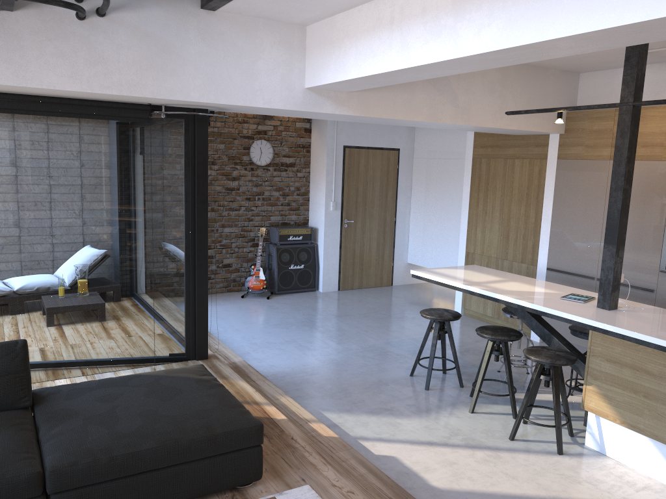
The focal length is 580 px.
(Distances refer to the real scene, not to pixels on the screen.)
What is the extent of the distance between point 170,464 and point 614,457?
2.86 metres

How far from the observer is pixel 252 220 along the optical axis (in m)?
8.19

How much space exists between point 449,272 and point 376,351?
1.15m

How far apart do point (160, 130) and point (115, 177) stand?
0.50 meters

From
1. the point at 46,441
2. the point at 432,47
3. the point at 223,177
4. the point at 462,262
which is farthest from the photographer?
the point at 223,177

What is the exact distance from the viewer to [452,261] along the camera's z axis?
27.1ft

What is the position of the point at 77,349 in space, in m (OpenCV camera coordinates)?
(-2.04, 0.73, 4.61)

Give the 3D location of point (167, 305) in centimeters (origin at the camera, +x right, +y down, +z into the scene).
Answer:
(-135, 38, 472)

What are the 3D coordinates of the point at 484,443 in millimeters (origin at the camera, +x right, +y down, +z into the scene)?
(1040, 1274, 3966)

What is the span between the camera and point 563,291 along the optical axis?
15.3 ft

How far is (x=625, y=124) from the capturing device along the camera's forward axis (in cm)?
390

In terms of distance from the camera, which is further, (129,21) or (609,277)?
(609,277)

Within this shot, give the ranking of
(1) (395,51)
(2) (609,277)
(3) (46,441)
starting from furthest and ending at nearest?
(2) (609,277), (1) (395,51), (3) (46,441)

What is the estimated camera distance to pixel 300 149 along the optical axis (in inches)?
331

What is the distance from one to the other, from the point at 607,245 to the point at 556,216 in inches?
82.3

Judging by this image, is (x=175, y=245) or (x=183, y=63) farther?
(x=175, y=245)

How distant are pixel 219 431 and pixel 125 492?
1.61 feet

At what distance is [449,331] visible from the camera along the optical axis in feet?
16.2

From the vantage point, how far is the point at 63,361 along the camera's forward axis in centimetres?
459

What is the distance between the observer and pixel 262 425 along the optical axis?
9.65ft

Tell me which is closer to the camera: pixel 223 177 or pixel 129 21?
pixel 129 21

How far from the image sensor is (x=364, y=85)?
4110 mm

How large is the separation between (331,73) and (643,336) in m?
2.64
